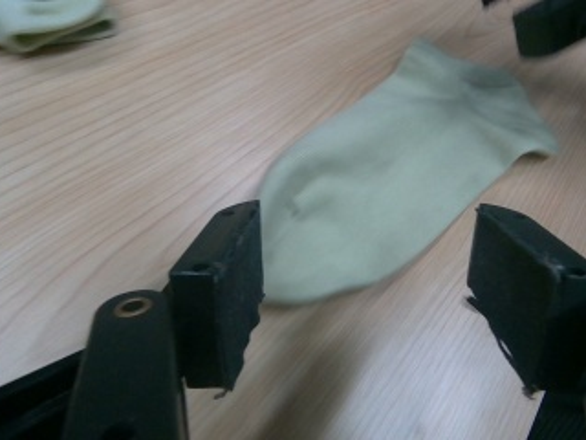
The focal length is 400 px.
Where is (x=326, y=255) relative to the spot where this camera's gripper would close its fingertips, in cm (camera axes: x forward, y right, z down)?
(2.9, -0.8, 0.5)

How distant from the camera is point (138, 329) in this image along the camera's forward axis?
6.5 cm

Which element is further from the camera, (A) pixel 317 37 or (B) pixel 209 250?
(A) pixel 317 37

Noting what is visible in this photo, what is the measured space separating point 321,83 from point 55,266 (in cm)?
13.6

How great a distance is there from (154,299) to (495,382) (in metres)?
0.119

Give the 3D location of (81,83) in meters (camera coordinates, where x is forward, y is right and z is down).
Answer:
(0.166, -0.083, -0.054)

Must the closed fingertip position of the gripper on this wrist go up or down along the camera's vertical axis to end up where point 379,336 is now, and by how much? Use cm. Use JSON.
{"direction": "down", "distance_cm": 3.2}

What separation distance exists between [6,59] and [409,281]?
178 mm

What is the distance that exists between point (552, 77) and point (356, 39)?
13.9 centimetres

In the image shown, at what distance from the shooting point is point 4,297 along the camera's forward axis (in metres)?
0.119

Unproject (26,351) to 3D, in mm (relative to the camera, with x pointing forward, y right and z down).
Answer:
(113, -71, 35)

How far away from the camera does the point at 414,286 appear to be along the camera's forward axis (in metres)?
0.145

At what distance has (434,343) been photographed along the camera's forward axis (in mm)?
135

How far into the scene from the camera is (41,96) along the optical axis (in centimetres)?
15.9

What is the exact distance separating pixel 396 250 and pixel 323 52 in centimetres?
11.9

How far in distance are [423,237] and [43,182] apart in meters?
0.138

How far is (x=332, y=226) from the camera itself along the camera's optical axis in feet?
0.485

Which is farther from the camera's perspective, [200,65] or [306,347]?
[200,65]

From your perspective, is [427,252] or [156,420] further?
[427,252]

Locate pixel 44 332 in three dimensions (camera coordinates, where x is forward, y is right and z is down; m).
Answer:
(0.116, -0.068, 0.031)

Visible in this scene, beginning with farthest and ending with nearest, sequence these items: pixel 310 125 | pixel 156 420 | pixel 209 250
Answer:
pixel 310 125 > pixel 209 250 > pixel 156 420

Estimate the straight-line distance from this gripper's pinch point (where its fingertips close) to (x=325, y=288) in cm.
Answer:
3.0

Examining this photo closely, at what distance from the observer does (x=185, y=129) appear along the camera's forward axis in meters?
0.164

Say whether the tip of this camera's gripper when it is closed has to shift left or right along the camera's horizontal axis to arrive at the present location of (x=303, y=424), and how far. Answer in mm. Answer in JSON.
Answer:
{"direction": "left", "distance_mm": 18}

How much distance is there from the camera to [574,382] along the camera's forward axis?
6.9 cm

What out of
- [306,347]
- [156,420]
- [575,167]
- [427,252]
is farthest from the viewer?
[575,167]

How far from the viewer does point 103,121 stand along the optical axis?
0.158m
